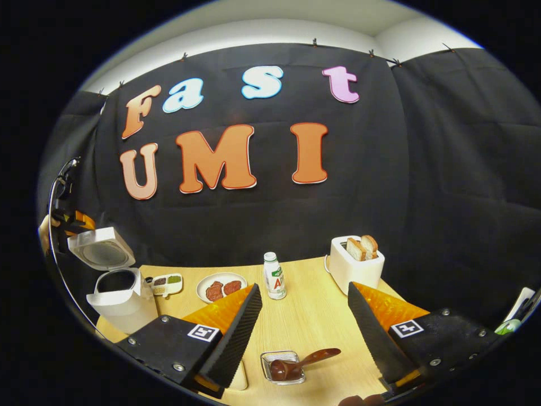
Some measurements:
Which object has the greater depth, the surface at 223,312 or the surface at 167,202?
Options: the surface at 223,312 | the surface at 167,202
the surface at 167,202
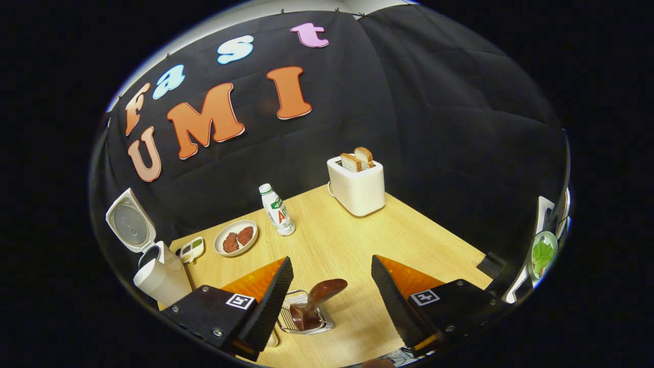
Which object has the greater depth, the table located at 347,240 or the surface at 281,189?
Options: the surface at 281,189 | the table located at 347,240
the surface at 281,189
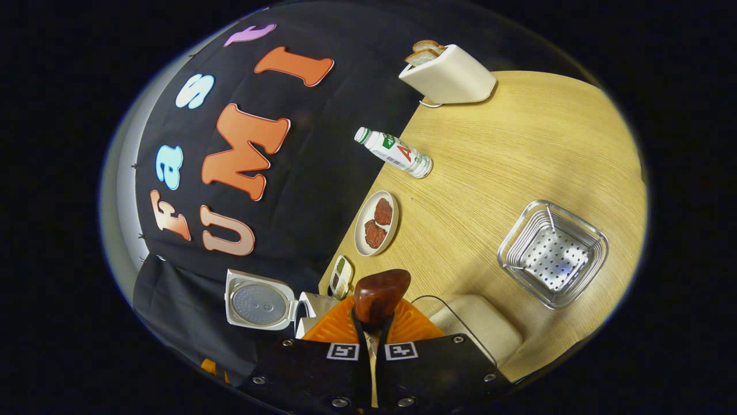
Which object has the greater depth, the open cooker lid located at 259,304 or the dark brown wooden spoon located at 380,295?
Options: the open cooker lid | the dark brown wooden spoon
the open cooker lid
